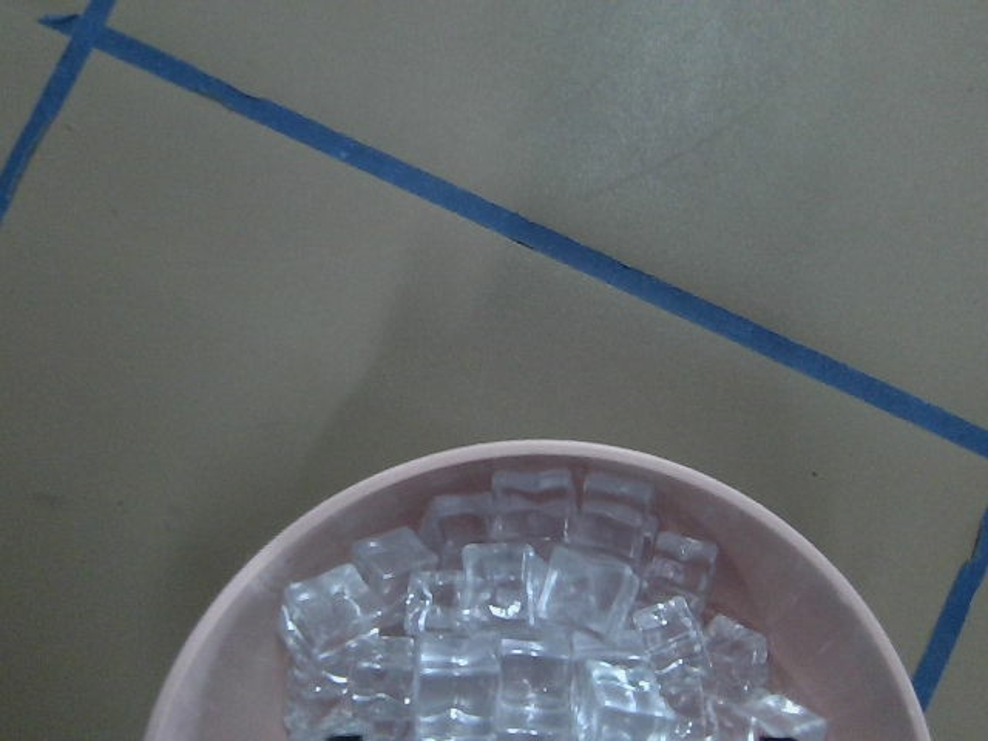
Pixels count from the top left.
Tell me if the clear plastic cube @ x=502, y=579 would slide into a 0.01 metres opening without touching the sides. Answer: no
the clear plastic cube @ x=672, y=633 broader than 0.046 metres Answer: no
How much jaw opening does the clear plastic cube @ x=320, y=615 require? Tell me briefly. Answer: Something like 0.029 metres.
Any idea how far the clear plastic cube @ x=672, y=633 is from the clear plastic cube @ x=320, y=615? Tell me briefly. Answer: Close to 0.110 metres.
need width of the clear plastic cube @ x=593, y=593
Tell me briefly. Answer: Best guess: 0.026 metres.
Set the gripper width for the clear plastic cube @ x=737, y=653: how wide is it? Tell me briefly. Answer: Approximately 0.019 metres.
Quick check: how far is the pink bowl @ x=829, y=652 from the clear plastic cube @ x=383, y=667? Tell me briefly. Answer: I get 0.132 metres.
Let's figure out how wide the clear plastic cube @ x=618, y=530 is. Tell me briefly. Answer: Roughly 0.015 metres.
